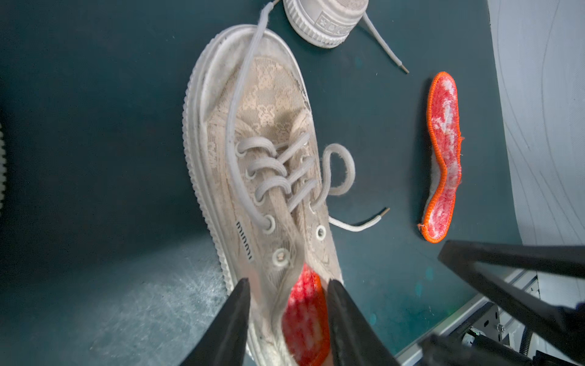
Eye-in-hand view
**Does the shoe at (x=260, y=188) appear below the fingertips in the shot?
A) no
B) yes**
A)

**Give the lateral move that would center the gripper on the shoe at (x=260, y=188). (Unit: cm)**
left by 1.6cm

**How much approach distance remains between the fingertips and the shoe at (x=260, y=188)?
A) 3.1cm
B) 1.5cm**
A)

